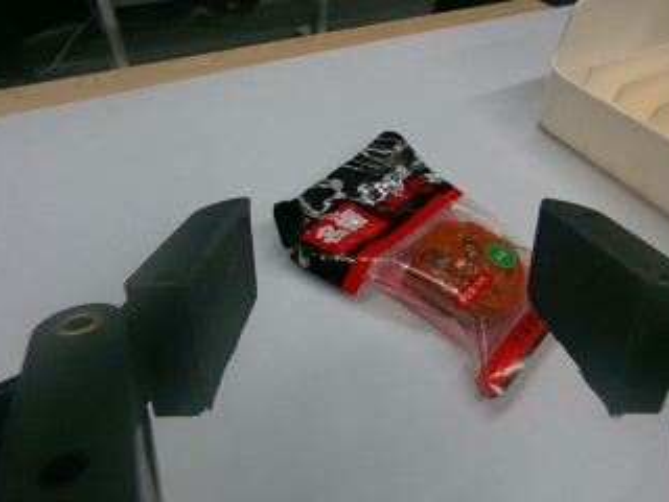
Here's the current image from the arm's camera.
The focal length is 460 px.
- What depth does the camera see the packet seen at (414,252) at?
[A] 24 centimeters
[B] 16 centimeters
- A
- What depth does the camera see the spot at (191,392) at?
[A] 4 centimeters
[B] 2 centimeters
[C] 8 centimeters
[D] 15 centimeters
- C
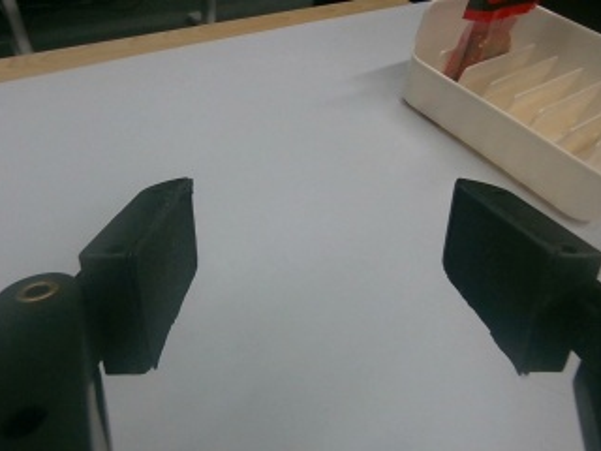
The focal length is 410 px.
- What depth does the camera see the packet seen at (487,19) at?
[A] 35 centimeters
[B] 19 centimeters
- A
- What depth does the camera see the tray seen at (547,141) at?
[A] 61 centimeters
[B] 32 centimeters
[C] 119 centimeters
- B
